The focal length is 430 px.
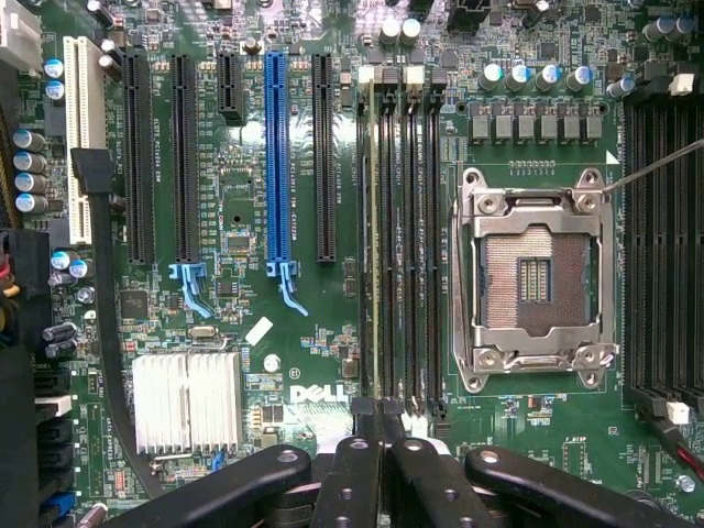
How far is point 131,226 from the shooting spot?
189 millimetres

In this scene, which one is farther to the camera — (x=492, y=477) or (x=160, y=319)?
(x=160, y=319)

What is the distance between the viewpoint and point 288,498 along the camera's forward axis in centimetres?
9.1

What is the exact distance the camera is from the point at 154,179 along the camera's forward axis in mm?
195

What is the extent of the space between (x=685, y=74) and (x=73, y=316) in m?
0.289

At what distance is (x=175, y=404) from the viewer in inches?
7.37

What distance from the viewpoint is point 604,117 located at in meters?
0.202

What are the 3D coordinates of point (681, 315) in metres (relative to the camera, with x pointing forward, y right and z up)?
(0.204, 0.157, -0.022)

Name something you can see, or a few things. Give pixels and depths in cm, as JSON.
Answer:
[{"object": "green motherboard", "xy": [254, 364], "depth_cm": 19.8}, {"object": "open processor socket", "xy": [534, 276], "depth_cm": 20.0}]

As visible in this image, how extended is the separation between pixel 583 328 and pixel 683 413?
5.4 cm

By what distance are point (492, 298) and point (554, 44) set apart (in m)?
0.122

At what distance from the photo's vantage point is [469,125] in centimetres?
19.8

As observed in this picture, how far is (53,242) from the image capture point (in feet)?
0.627

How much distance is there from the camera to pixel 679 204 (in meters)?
0.201

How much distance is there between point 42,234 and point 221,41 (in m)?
0.117

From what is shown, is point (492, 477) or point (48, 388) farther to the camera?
point (48, 388)

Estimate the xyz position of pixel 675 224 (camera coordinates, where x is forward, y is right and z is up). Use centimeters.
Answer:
(20.0, 15.2, 2.1)
